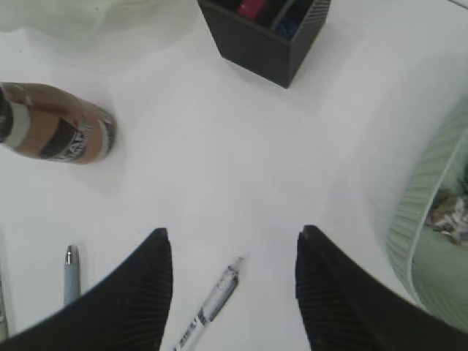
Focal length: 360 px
From the gripper's perspective, how far above or below its aim is the grey pen located at <213, 303>? Measure in inches. Tell me briefly.
A correction of 6.6 inches down.

so is the grey pen located at <213, 303> left of the tool tip or what
Yes or no?
Yes

Along the line the hand is pointing, how far ahead of the fingertips does the grey pen located at <213, 303> lie? Measure in inches. Tell me briefly.
It's 5.3 inches.

